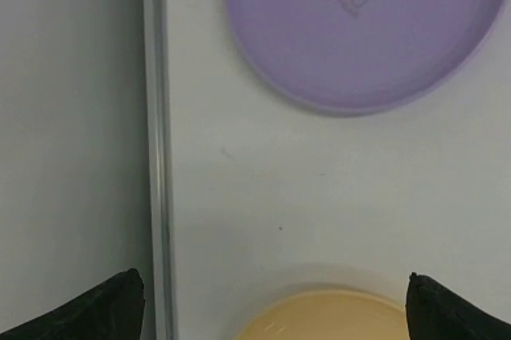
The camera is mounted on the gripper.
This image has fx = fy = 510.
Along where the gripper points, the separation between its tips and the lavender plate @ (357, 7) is 0.27 meters.
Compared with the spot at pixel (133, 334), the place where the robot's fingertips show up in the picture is higher.
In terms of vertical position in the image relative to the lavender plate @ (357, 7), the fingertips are further down.
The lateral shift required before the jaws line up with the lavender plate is 0.05 meters right.
